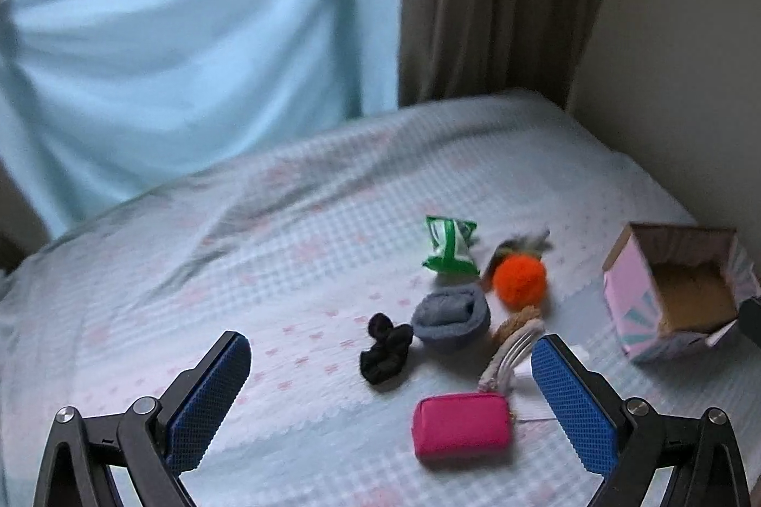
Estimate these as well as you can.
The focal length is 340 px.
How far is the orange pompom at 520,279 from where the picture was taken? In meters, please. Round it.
Approximately 0.41 m.

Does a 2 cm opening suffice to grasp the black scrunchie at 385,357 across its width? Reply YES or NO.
NO

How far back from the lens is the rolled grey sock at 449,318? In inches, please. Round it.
I'd say 14 in.

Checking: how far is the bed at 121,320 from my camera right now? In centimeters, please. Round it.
It's 39 cm away.

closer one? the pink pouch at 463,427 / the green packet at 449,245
Closer: the pink pouch

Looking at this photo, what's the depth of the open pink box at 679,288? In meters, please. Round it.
Looks like 0.40 m.

